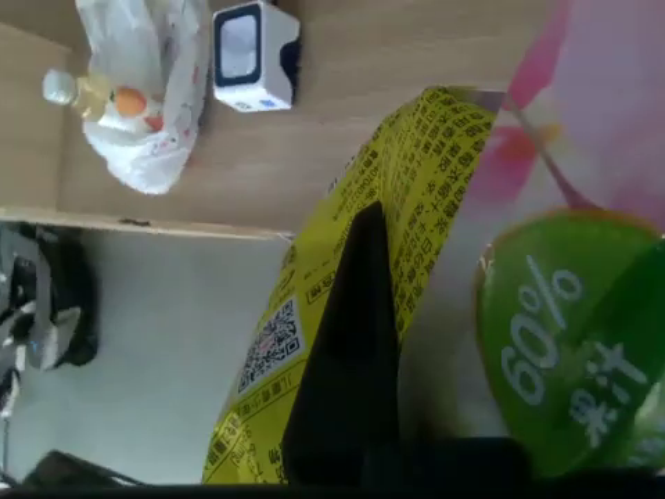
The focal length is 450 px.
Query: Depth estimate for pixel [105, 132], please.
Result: Estimated at 0.647 meters.
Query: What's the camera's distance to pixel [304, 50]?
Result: About 0.560 meters from the camera.
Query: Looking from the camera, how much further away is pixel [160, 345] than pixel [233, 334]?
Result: Roughly 0.250 meters farther from the camera.
